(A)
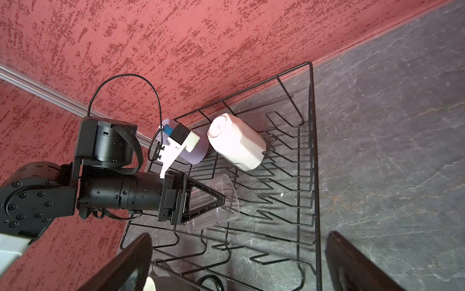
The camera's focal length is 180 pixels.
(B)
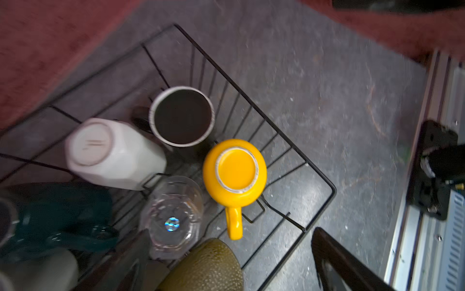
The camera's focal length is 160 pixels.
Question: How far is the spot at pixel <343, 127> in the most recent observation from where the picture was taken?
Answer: Close to 14.2 inches.

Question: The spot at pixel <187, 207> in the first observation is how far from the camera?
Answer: Roughly 10.7 inches from the viewpoint.

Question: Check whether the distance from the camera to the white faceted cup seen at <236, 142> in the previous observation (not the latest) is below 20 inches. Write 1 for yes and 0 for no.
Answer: 1

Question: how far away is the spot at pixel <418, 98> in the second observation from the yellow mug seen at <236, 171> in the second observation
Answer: Close to 20.1 inches.

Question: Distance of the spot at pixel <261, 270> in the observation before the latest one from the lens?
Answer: The spot at pixel <261, 270> in the observation before the latest one sits about 12.7 inches away.

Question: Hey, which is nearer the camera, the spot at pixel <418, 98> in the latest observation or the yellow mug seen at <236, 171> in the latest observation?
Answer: The yellow mug seen at <236, 171> in the latest observation is in front.

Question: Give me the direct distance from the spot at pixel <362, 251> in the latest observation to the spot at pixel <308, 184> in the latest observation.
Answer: ~5.5 inches

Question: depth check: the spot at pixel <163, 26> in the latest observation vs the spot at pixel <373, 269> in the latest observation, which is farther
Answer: That's the spot at pixel <163, 26> in the latest observation.

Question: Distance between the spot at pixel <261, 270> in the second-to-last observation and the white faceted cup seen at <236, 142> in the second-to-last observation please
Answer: Looks like 8.6 inches.

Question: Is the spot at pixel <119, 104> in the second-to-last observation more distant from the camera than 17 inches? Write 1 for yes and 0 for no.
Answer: 1

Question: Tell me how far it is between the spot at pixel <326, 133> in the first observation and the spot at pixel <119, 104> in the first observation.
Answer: Just about 28.2 inches.

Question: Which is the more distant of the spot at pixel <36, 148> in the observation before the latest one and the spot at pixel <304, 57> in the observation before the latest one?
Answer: The more distant is the spot at pixel <36, 148> in the observation before the latest one.

